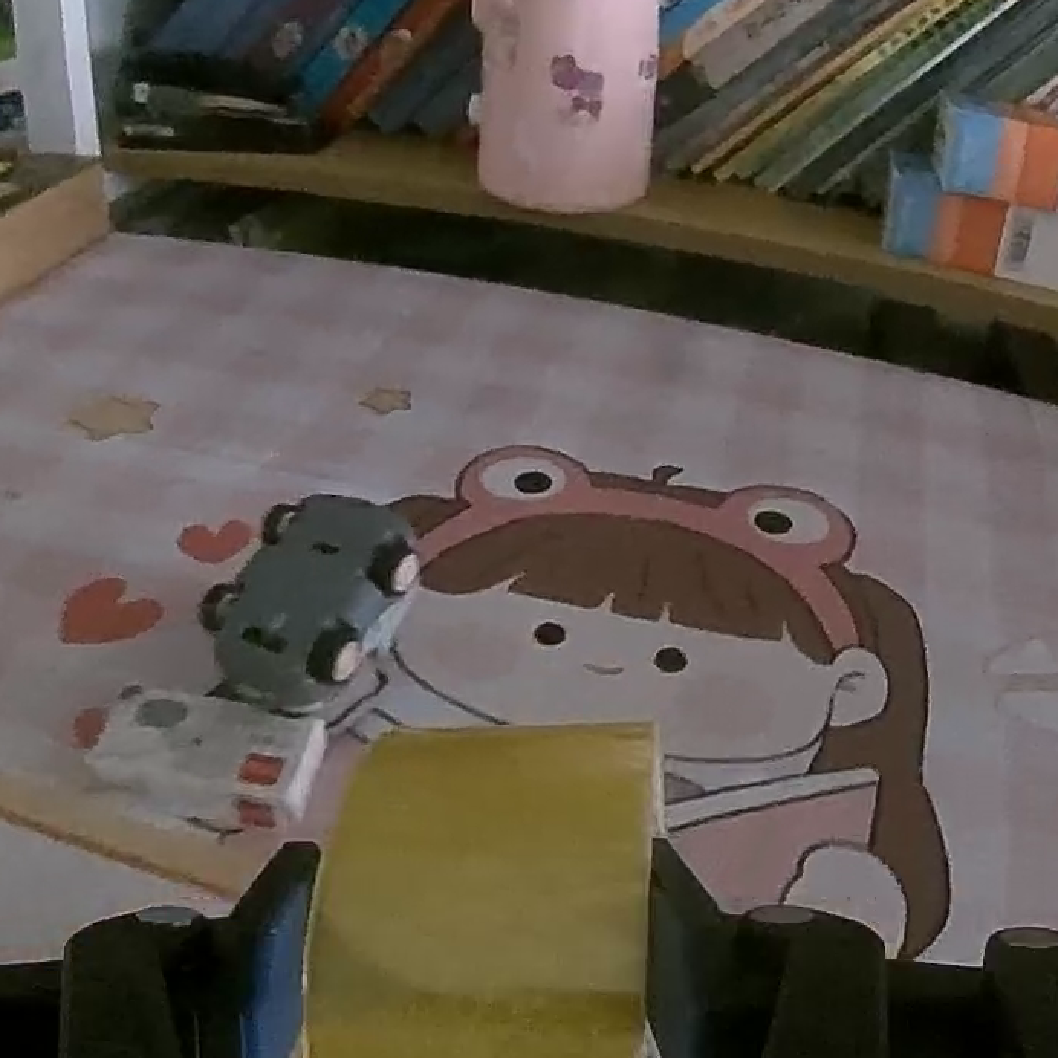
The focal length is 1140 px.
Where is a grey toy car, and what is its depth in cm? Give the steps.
Pixel: (318, 601)
Edges: (239, 696), (383, 506)
Size in the image = √((383 - 239)² + (696 - 506)²) = 238 px
True size ≈ 6.2 cm
Depth = focal length · true size / size in the image = 1140 · 6.2 / 238 = 29.7 cm
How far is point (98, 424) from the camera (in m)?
0.429
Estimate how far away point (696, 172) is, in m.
0.564
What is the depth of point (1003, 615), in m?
0.348
